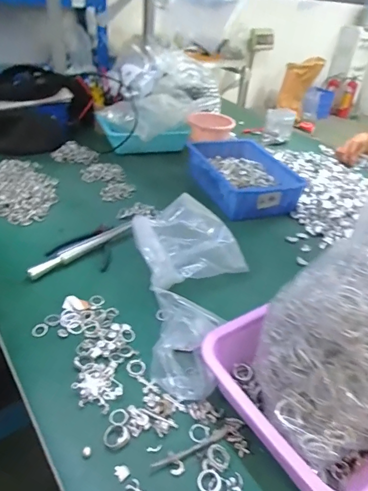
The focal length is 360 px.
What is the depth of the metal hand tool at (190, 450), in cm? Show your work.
Edge pixels: (152, 469), (229, 429)
True span across the line of sight ≈ 9.8 cm
Span in pixels = √((229 − 152)² + (469 − 429)²) = 87 px
Distance = focal length × true span / span in pixels = 360 × 9.8 / 87 = 40.6 cm
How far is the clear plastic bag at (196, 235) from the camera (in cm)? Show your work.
Edge pixels: (151, 287), (242, 253)
True span across the line of sight ≈ 17.2 cm
Span in pixels = √((242 − 151)² + (287 − 253)²) = 97 px
Distance = focal length × true span / span in pixels = 360 × 17.2 / 97 = 63.8 cm
